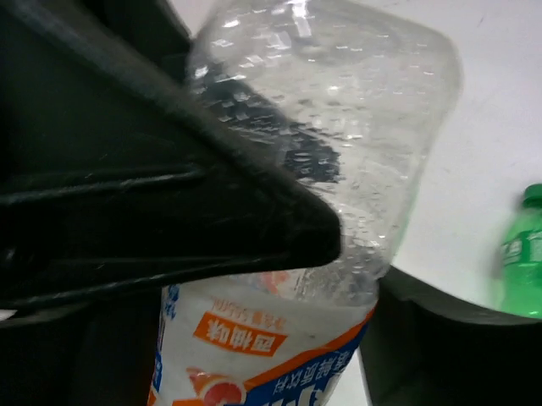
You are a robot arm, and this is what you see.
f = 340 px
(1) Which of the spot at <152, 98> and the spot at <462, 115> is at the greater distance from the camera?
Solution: The spot at <462, 115>
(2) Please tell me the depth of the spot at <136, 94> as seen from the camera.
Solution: 0.061 m
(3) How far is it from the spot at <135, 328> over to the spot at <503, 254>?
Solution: 0.324 m
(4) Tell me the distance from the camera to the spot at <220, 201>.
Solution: 0.067 m
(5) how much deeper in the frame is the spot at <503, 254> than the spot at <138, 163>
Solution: 0.237 m
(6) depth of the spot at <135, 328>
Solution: 0.100 m
